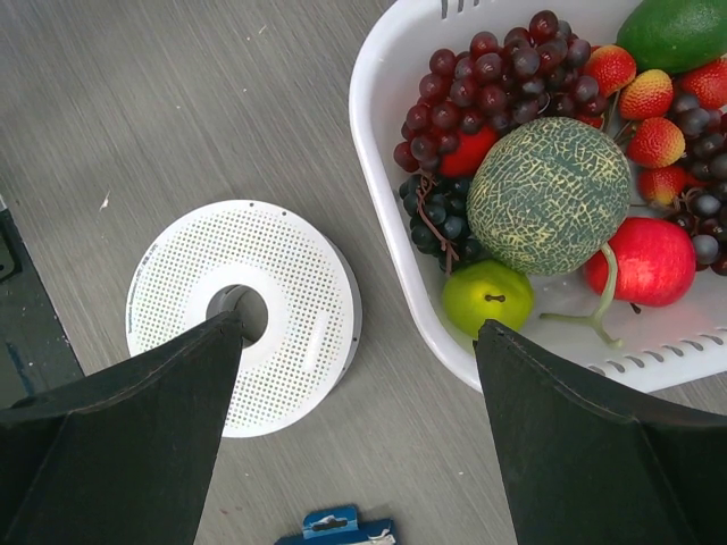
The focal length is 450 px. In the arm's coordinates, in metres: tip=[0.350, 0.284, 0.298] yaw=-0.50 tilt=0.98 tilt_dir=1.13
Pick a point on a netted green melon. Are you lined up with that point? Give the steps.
Netted green melon: pixel (549, 195)
Going straight down, the gripper lands at: (385, 322)
Error right in the image ≈ 0.114 m
Error up in the image ≈ 0.085 m
Image right, in the arm's axes = (cos(yaw), sin(yaw)) = (cos(-0.50), sin(-0.50)) = (0.878, -0.479)
Image up, in the arm's axes = (-sin(yaw), cos(yaw)) = (0.479, 0.878)
Move = error right · image right + error up · image up = 0.114 · (0.878, -0.479) + 0.085 · (0.479, 0.878) = (0.141, 0.020) m
New position = tip + move = (0.350, 0.284) + (0.141, 0.020) = (0.491, 0.304) m
Distance to move = √(0.141² + 0.020²) = 0.142 m
Lined up (within 0.02 m)? 0.142 ≥ 0.02, so no
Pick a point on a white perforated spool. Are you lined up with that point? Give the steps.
White perforated spool: pixel (253, 244)
Going straight down, the gripper lands at: (385, 322)
Error right in the image ≈ -0.109 m
Error up in the image ≈ 0.064 m
Image right, in the arm's axes = (cos(yaw), sin(yaw)) = (cos(-0.50), sin(-0.50)) = (0.878, -0.479)
Image up, in the arm's axes = (-sin(yaw), cos(yaw)) = (0.479, 0.878)
Move = error right · image right + error up · image up = -0.109 · (0.878, -0.479) + 0.064 · (0.479, 0.878) = (-0.065, 0.108) m
New position = tip + move = (0.350, 0.284) + (-0.065, 0.108) = (0.285, 0.392) m
Distance to move = √((-0.065)² + 0.108²) = 0.126 m
Lined up (within 0.02 m)? 0.126 ≥ 0.02, so no
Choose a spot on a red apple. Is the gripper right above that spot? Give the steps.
Red apple: pixel (652, 249)
Going straight down, the gripper lands at: (385, 322)
Error right in the image ≈ 0.203 m
Error up in the image ≈ 0.055 m
Image right, in the arm's axes = (cos(yaw), sin(yaw)) = (cos(-0.50), sin(-0.50)) = (0.878, -0.479)
Image up, in the arm's axes = (-sin(yaw), cos(yaw)) = (0.479, 0.878)
Move = error right · image right + error up · image up = 0.203 · (0.878, -0.479) + 0.055 · (0.479, 0.878) = (0.205, -0.049) m
New position = tip + move = (0.350, 0.284) + (0.205, -0.049) = (0.555, 0.235) m
Distance to move = √(0.205² + (-0.049)²) = 0.211 m
Lined up (within 0.02 m)? 0.211 ≥ 0.02, so no
